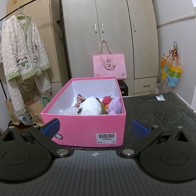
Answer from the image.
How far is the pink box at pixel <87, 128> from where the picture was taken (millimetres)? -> approximately 253 mm
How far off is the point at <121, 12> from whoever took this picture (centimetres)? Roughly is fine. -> approximately 92 cm
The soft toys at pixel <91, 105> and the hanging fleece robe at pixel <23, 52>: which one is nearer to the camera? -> the soft toys
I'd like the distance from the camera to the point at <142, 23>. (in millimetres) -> approximately 986 mm
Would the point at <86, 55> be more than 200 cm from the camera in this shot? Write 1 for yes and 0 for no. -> 0
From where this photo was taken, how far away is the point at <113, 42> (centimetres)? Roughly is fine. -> approximately 107 cm
